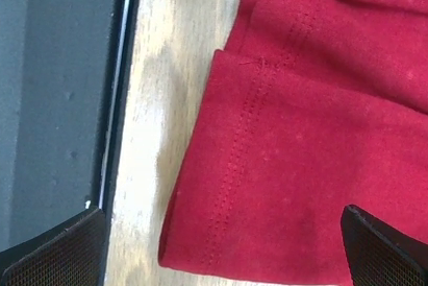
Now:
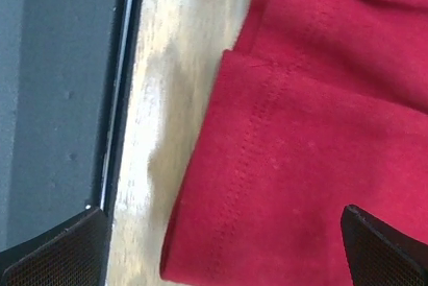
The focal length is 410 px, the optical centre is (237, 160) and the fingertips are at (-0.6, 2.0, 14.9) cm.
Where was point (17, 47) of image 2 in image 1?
[20, 51]
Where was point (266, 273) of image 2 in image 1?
[259, 260]
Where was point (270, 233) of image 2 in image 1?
[262, 221]
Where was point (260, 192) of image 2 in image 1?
[251, 182]
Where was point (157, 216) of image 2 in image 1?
[155, 211]
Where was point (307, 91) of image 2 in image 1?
[294, 86]
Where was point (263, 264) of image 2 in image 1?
[257, 251]
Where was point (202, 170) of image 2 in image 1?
[197, 163]
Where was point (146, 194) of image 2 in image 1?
[143, 189]
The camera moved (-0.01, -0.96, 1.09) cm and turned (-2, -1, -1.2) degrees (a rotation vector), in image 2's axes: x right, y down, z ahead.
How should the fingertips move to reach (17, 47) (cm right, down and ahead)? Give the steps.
Same point in image 1: (20, 51)
Lens distortion: small
Without the rotation = (20, 51) rotated by (2, 1, 1.2) degrees = (29, 32)
Parallax in y = 32 - 47 = -15 px
Pixels from centre = 32 - 160 = -128 px
Depth = (focal length * move down - pixels from centre * move ahead) / parallax = (410 * (-0.96) - (-128) * 1.09) / (-15) = (-393.6 - (-139.52)) / (-15) = -254.08 / (-15) = 16.9 cm
Right of the camera = (x - centre x) * depth / focal length = (17 - 237) * 16.9 / 410 = -9.1 cm
Down from the camera = (y - centre y) * depth / focal length = (47 - 160) * 16.9 / 410 = -4.7 cm
Offset = (right, down, depth) - fingertips = (-9.1, -4.7, 16.9) - (-0.6, 2.0, 14.9) = (-8.5, -6.7, 2.0) cm
Would closing now pinch that exact spot? no
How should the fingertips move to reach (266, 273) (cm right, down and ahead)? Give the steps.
Same point in image 1: (259, 260)
Lens distortion: small
Without the rotation = (259, 260) rotated by (2, 1, 1.2) degrees = (264, 246)
Parallax in y = 246 - 273 = -27 px
Pixels from centre = 246 - 160 = 86 px
Depth = (focal length * move down - pixels from centre * move ahead) / parallax = (410 * (-0.96) - 86 * 1.09) / (-27) = (-393.6 - 93.74) / (-27) = -487.34 / (-27) = 18.0 cm
Right of the camera = (x - centre x) * depth / focal length = (266 - 237) * 18.0 / 410 = 1.3 cm
Down from the camera = (y - centre y) * depth / focal length = (273 - 160) * 18.0 / 410 = 5.0 cm
Offset = (right, down, depth) - fingertips = (1.3, 5.0, 18.0) - (-0.6, 2.0, 14.9) = (1.9, 3.0, 3.1) cm
Would closing now pinch that exact spot? no
